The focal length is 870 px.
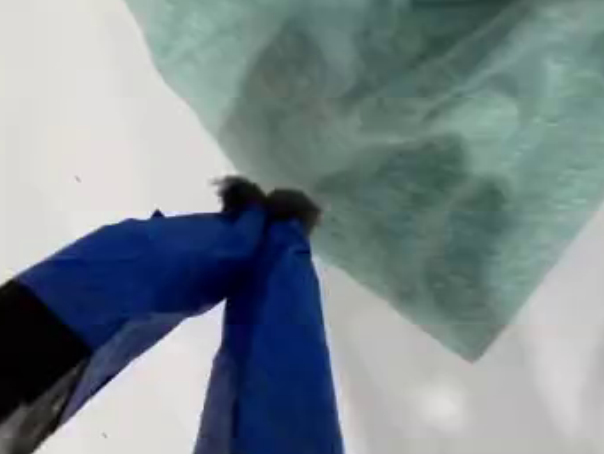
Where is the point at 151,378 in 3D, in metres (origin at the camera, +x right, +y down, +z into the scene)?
(-0.048, 0.048, 0.270)

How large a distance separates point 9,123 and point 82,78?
33 millimetres

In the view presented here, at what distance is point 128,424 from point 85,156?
8.8 cm

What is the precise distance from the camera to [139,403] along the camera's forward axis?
27.4cm

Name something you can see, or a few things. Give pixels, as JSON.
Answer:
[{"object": "t-shirt", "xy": [440, 75]}]

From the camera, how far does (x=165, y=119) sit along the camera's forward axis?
248 mm

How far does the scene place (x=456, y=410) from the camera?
0.757 ft

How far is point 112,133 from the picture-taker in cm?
25.7

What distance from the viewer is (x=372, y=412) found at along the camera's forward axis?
9.47 inches

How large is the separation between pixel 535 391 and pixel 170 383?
0.110 meters

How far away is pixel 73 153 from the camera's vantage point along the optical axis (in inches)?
10.41

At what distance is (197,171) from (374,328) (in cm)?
6.7

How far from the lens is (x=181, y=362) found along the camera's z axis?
0.264m

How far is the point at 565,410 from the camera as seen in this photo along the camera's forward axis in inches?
8.63

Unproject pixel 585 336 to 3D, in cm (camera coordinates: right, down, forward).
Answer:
(6.8, 2.6, 21.3)
